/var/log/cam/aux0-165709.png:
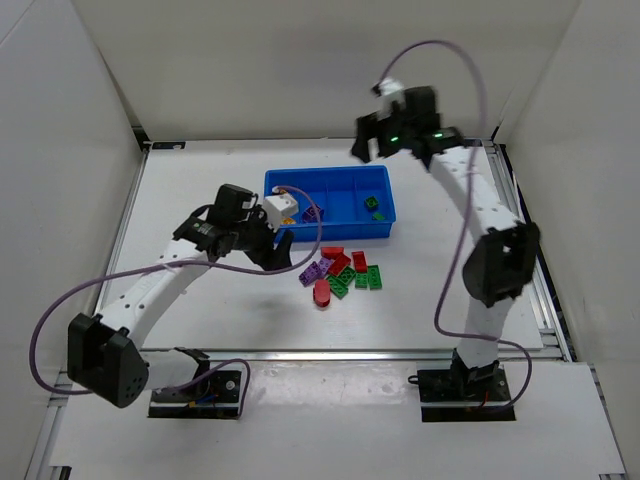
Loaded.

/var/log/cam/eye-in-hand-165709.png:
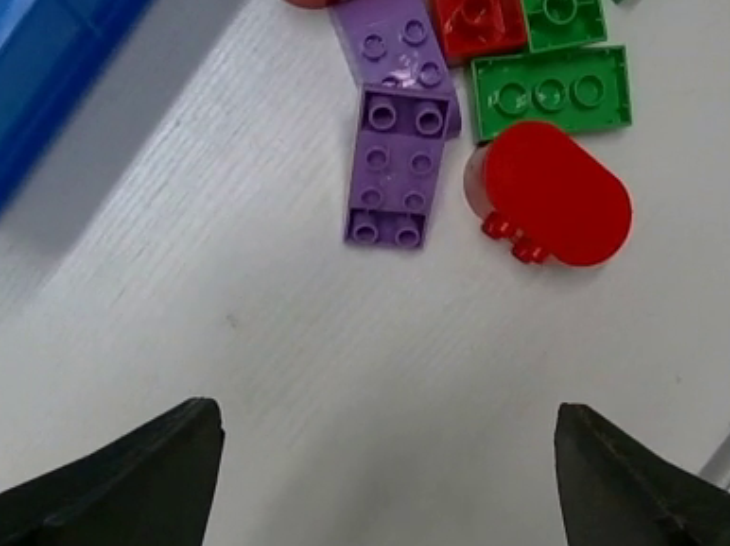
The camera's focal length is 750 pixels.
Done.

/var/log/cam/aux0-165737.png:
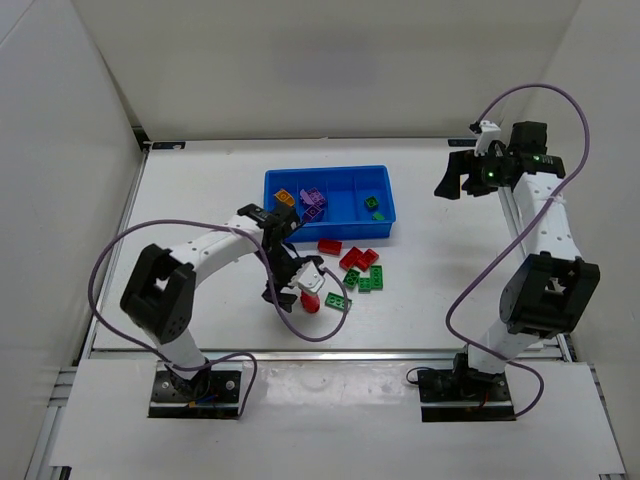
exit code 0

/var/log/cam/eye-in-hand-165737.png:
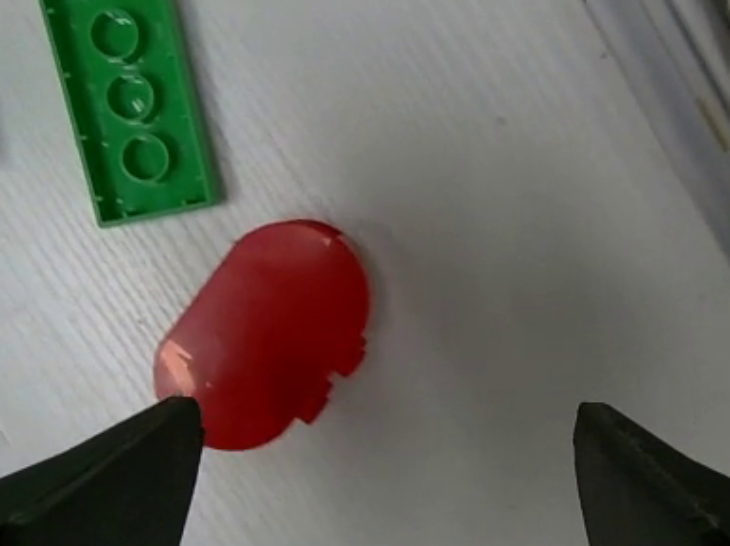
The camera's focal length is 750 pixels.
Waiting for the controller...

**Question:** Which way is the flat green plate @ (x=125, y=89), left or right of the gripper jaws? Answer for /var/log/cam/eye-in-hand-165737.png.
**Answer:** That's left.

